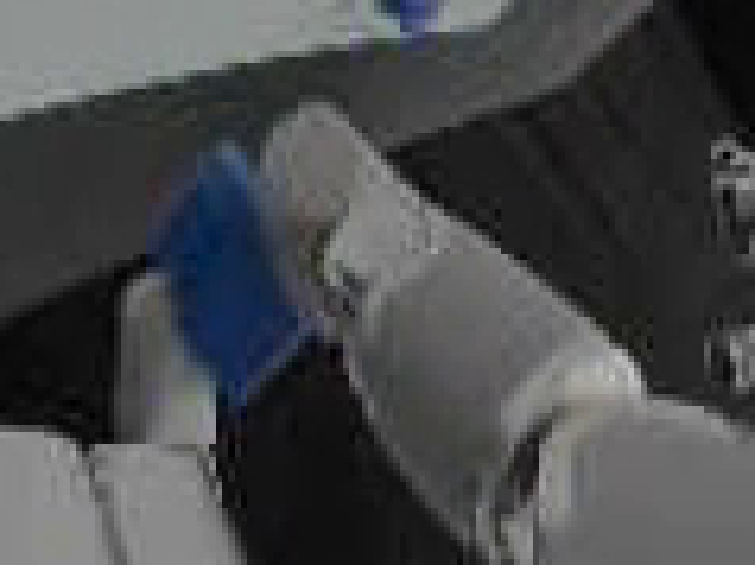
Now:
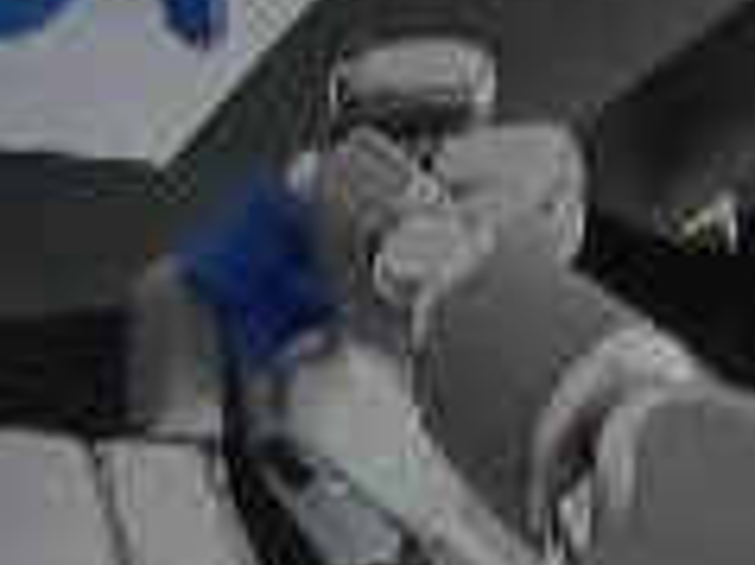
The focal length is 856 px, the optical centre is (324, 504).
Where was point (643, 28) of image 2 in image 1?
out of view
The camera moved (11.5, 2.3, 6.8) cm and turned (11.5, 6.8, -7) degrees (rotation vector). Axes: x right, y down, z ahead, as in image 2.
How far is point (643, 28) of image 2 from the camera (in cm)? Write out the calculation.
In image 1: out of view, so can't triangulate
Depth by eye: about 55.2 cm
